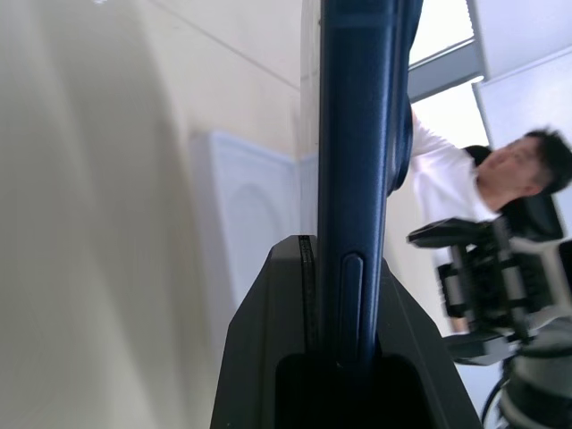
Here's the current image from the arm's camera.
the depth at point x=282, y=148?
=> About 10.9 inches
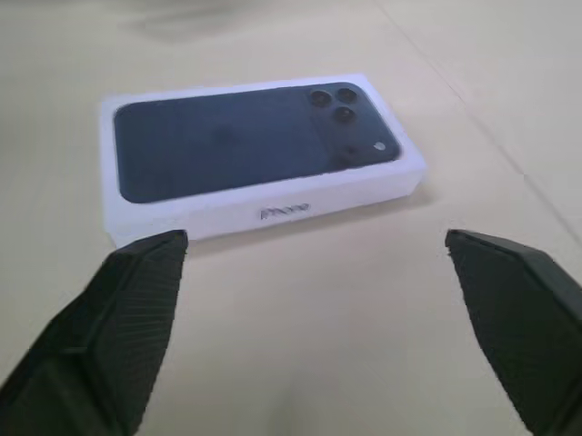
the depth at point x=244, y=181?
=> About 7.3 inches
